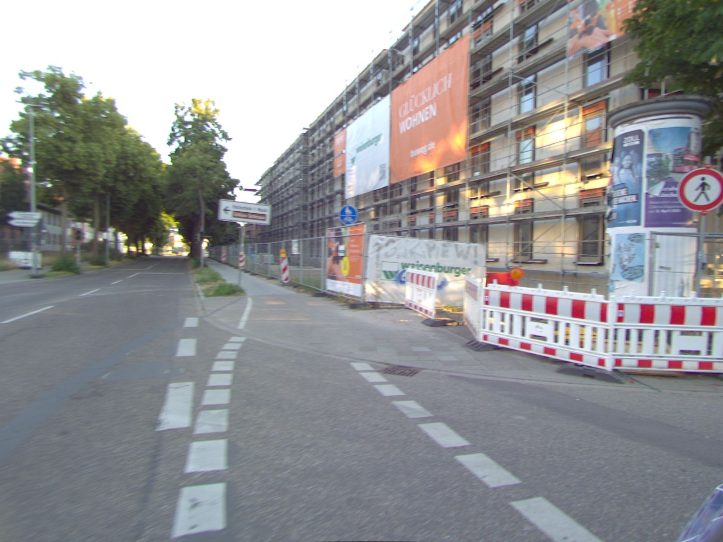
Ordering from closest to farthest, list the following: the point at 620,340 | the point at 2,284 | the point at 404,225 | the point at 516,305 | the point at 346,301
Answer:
the point at 516,305, the point at 620,340, the point at 346,301, the point at 2,284, the point at 404,225

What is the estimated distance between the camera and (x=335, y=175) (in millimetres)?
45058

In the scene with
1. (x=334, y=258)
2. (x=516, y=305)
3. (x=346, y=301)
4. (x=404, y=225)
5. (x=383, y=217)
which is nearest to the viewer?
(x=516, y=305)

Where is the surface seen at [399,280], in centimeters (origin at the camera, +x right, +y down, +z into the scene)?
(104, 25, 1223)

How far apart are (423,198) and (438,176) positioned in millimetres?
2079

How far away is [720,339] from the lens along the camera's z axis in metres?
8.62

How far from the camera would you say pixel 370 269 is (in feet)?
40.0

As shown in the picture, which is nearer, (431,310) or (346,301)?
(431,310)

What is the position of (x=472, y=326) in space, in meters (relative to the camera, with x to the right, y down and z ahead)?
(2.16, 1.03, 8.64)

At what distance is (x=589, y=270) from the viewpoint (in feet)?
56.7

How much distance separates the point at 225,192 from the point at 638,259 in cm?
4270

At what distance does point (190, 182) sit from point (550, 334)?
38.4 meters

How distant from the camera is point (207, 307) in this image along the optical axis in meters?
12.4

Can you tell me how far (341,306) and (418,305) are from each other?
2.43 meters

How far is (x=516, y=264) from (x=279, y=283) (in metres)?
10.6

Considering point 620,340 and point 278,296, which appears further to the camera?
point 278,296

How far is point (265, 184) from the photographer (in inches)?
3042

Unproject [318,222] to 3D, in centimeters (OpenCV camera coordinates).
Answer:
(-491, -529, 5123)

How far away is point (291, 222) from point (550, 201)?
4931 centimetres

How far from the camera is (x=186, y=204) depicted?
128ft

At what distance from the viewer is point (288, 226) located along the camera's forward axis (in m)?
63.4

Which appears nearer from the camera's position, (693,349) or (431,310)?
(693,349)

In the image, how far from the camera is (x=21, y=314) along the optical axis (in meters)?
10.4
